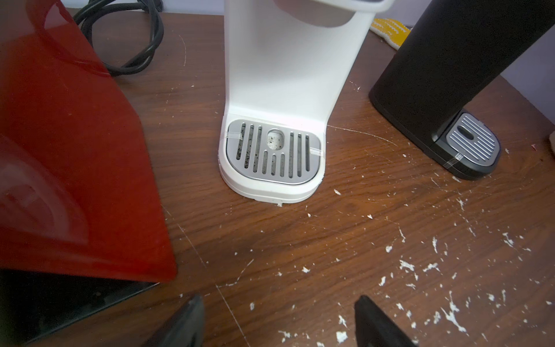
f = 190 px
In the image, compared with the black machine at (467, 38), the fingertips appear lower.
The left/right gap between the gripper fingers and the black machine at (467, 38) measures 208 mm to the right.
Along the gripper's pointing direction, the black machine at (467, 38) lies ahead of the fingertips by 194 mm.
